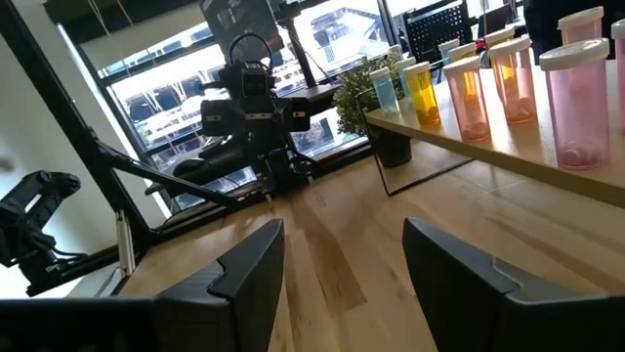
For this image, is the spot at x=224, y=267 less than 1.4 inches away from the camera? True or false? False.
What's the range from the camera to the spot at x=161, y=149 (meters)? Approximately 3.619 meters.
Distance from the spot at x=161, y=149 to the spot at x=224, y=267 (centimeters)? Approximately 398.5 centimeters.
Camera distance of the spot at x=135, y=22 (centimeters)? Approximately 326.2 centimeters.
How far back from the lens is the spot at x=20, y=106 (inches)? Approximately 98.5 inches.
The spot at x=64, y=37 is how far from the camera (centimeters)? Approximately 310.7 centimeters.
